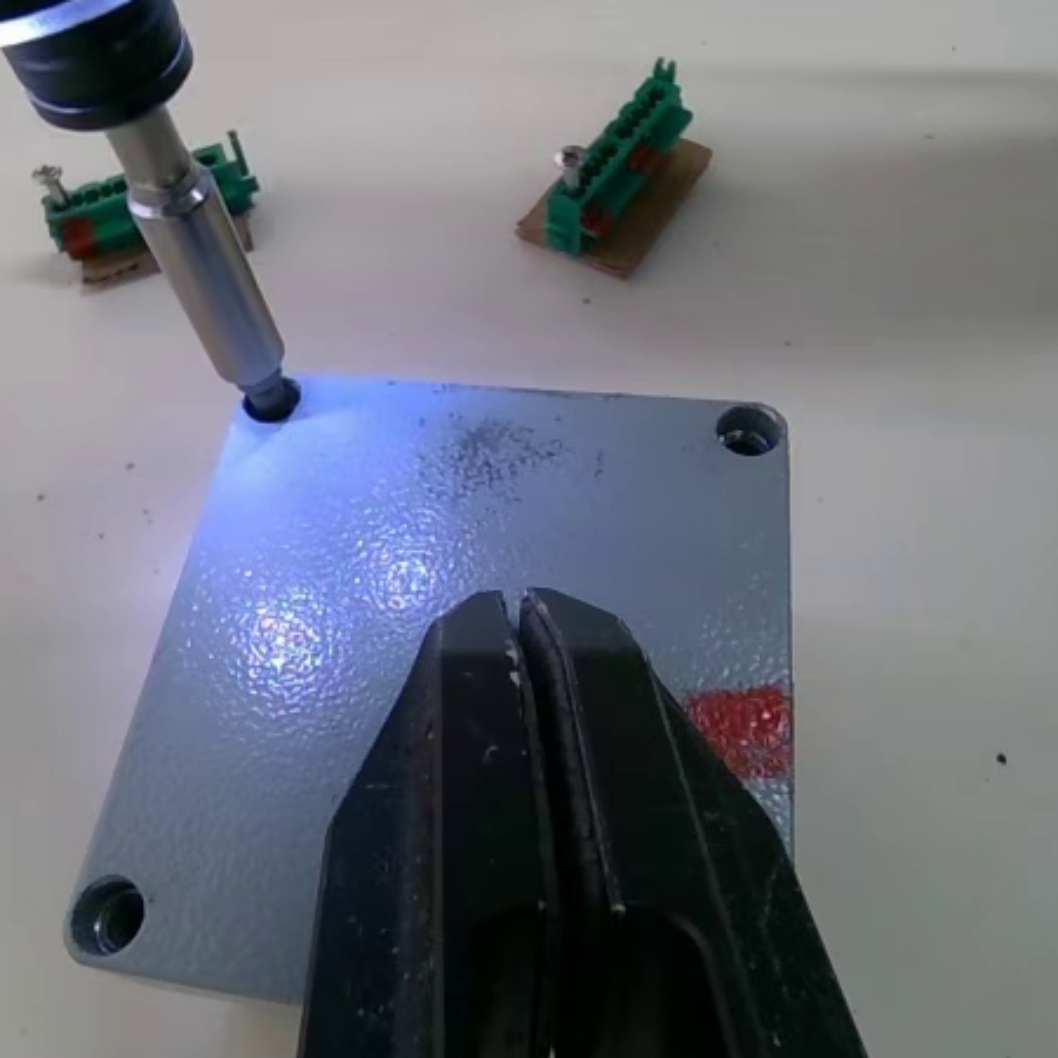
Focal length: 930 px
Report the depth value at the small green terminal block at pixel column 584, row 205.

19.7 centimeters

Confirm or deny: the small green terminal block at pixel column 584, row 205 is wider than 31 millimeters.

No

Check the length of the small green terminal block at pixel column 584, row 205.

4.7 centimeters

